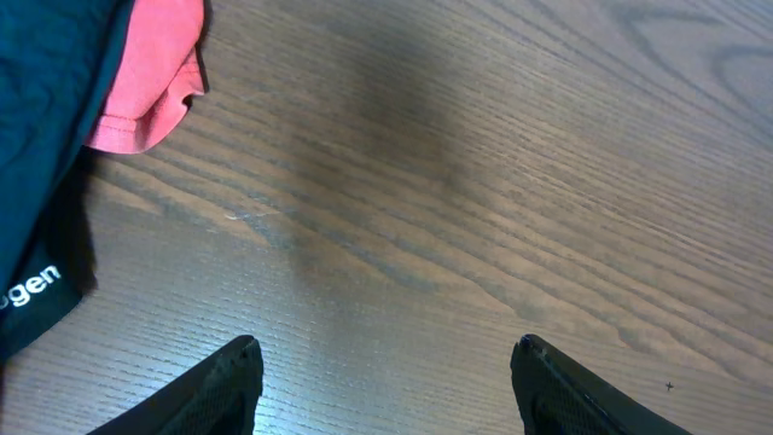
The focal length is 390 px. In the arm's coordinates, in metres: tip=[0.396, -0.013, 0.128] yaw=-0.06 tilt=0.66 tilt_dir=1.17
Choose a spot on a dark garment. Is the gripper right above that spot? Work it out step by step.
Dark garment: pixel (63, 36)
Where the gripper would land: (328, 313)
Error right in the image ~ -0.125 m
Error up in the image ~ 0.123 m
Image right, in the arm's axes = (cos(yaw), sin(yaw)) = (cos(-0.06), sin(-0.06)) = (0.998, -0.060)
Image up, in the arm's axes = (-sin(yaw), cos(yaw)) = (0.060, 0.998)
Move = error right * image right + error up * image up = -0.125 * (0.998, -0.060) + 0.123 * (0.060, 0.998) = (-0.117, 0.130) m
Target = tip + move = (0.396, -0.013) + (-0.117, 0.130) = (0.279, 0.117) m
Length of the move = sqrt((-0.117)**2 + 0.130**2) = 0.175 m
Lined up (within 0.02 m)? 0.175 >= 0.02, so no
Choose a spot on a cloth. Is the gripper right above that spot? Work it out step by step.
Cloth: pixel (160, 74)
Where the gripper would land: (328, 313)
Error right in the image ~ -0.094 m
Error up in the image ~ 0.124 m
Image right, in the arm's axes = (cos(yaw), sin(yaw)) = (cos(-0.06), sin(-0.06)) = (0.998, -0.060)
Image up, in the arm's axes = (-sin(yaw), cos(yaw)) = (0.060, 0.998)
Move = error right * image right + error up * image up = -0.094 * (0.998, -0.060) + 0.124 * (0.060, 0.998) = (-0.086, 0.129) m
Target = tip + move = (0.396, -0.013) + (-0.086, 0.129) = (0.310, 0.116) m
Length of the move = sqrt((-0.086)**2 + 0.129**2) = 0.155 m
Lined up (within 0.02 m)? 0.155 >= 0.02, so no
